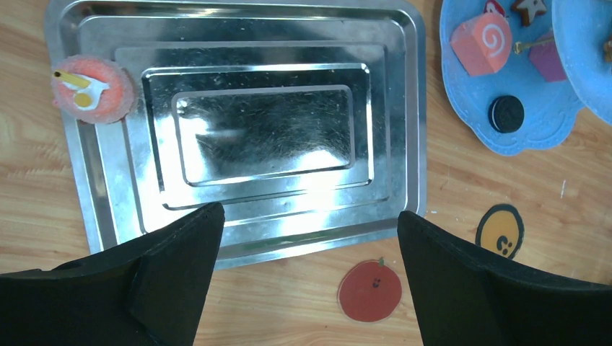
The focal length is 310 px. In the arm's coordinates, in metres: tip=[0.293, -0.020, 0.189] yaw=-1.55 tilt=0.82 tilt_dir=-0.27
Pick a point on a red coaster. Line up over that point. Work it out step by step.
Red coaster: pixel (370, 285)
Going straight down, the gripper lands at: (261, 177)
Gap right in the image ~ 0.132 m
Gap up in the image ~ -0.134 m
Image right, in the arm's axes = (cos(yaw), sin(yaw)) = (cos(-1.55), sin(-1.55)) = (0.021, -1.000)
Image up, in the arm's axes = (-sin(yaw), cos(yaw)) = (1.000, 0.021)
Move = gap right * image right + gap up * image up = 0.132 * (0.021, -1.000) + (-0.134) * (1.000, 0.021) = (-0.131, -0.135) m
New position = tip + move = (0.293, -0.020) + (-0.131, -0.135) = (0.162, -0.155) m
Length of the move = sqrt((-0.131)**2 + (-0.135)**2) = 0.188 m
Lined up before the move (within 0.02 m)? 0.188 >= 0.02, so no
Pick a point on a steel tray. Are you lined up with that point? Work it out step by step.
Steel tray: pixel (273, 127)
Going straight down, the gripper lands at: (261, 177)
Gap right in the image ~ 0.011 m
Gap up in the image ~ 0.051 m
Image right, in the arm's axes = (cos(yaw), sin(yaw)) = (cos(-1.55), sin(-1.55)) = (0.021, -1.000)
Image up, in the arm's axes = (-sin(yaw), cos(yaw)) = (1.000, 0.021)
Move = gap right * image right + gap up * image up = 0.011 * (0.021, -1.000) + 0.051 * (1.000, 0.021) = (0.051, -0.010) m
New position = tip + move = (0.293, -0.020) + (0.051, -0.010) = (0.344, -0.030) m
Length of the move = sqrt(0.051**2 + (-0.010)**2) = 0.052 m
Lined up (within 0.02 m)? 0.052 >= 0.02, so no
